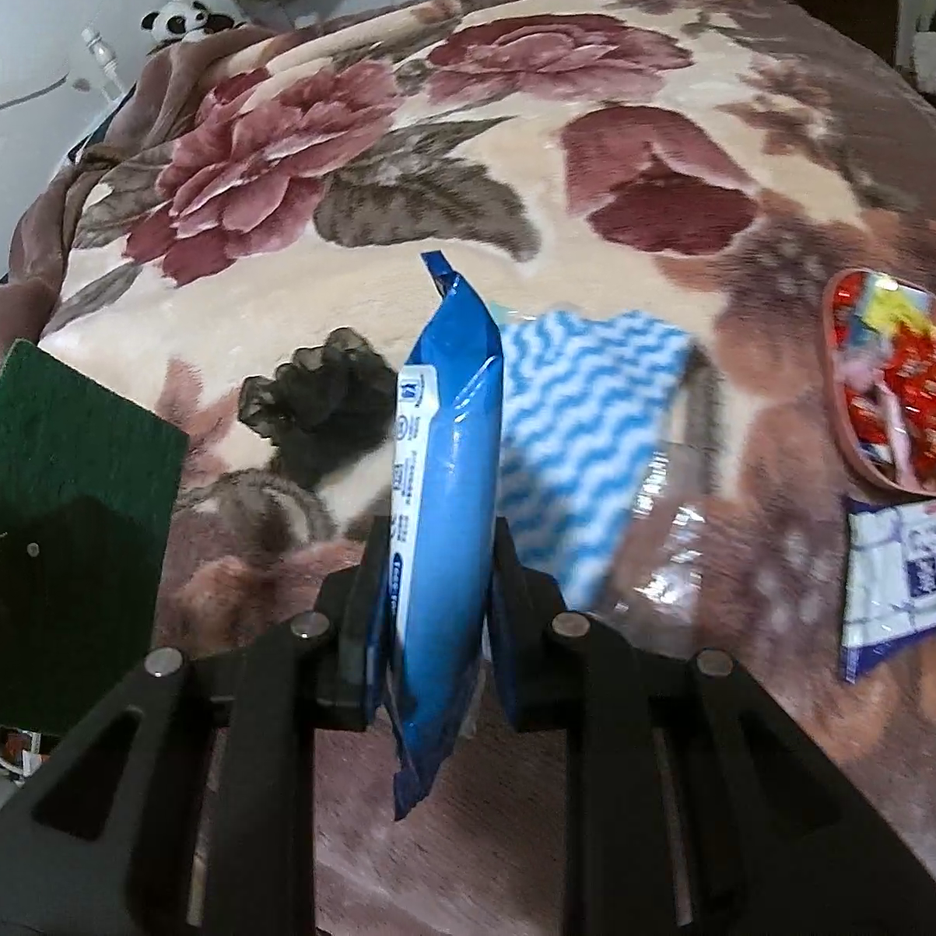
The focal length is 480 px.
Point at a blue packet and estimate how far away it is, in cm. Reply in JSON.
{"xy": [447, 428], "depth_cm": 9.2}
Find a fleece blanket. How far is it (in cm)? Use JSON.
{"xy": [607, 140], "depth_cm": 37.2}
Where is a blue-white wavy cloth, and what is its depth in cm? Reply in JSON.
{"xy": [590, 390], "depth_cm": 20.9}
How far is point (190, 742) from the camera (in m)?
0.056
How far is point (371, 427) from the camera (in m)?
0.302
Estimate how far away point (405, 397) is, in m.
0.096
